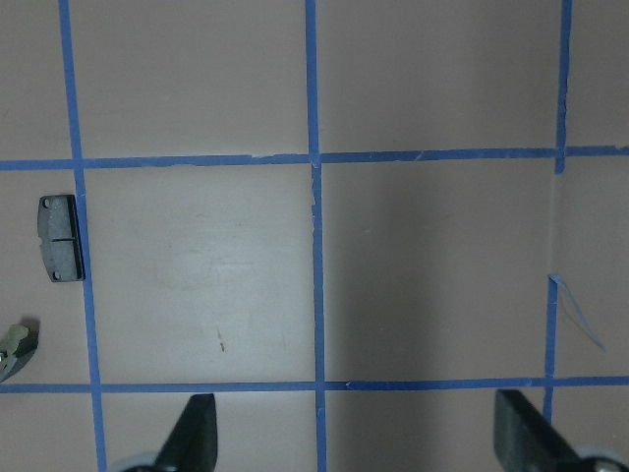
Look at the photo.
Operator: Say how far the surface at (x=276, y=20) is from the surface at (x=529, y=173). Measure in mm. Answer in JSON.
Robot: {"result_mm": 288}
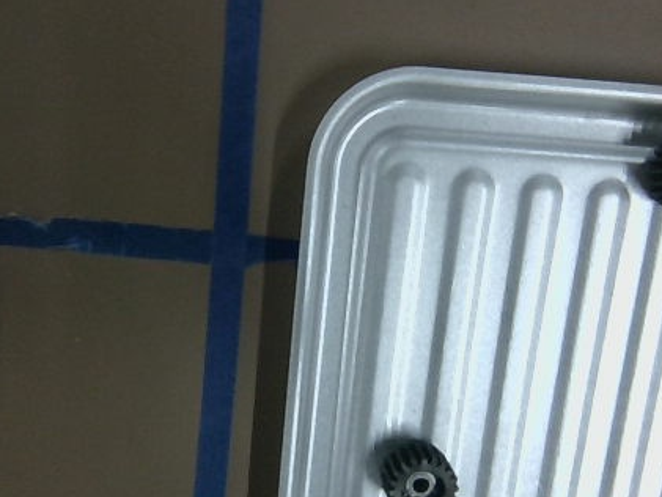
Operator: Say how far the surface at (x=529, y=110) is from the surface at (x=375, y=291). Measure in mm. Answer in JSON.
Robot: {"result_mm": 68}
